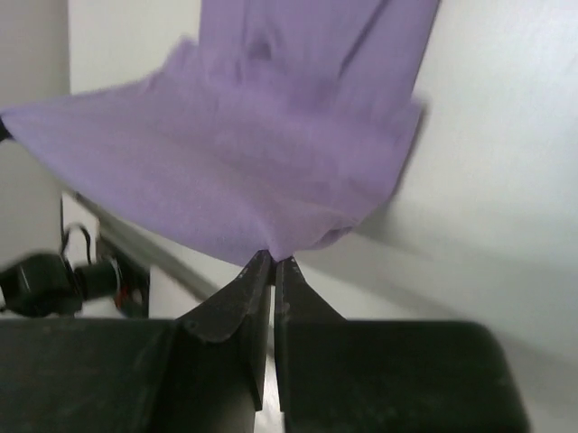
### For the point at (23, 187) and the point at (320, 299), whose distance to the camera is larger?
point at (23, 187)

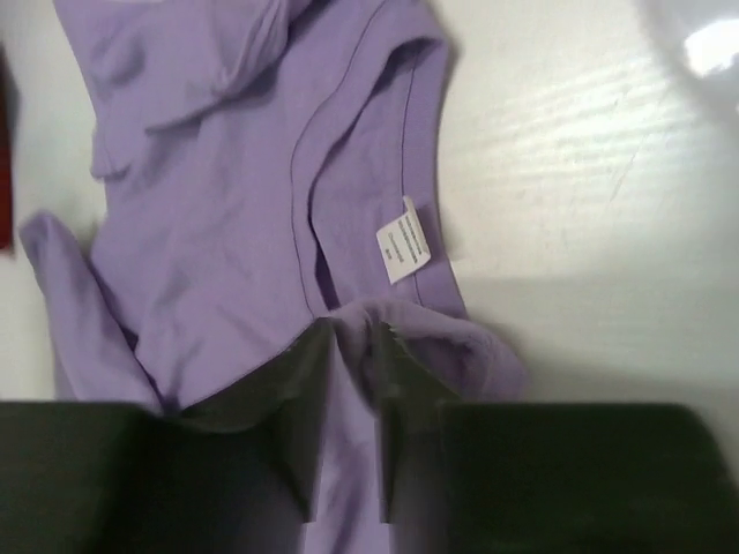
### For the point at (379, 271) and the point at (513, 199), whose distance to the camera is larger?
point at (379, 271)

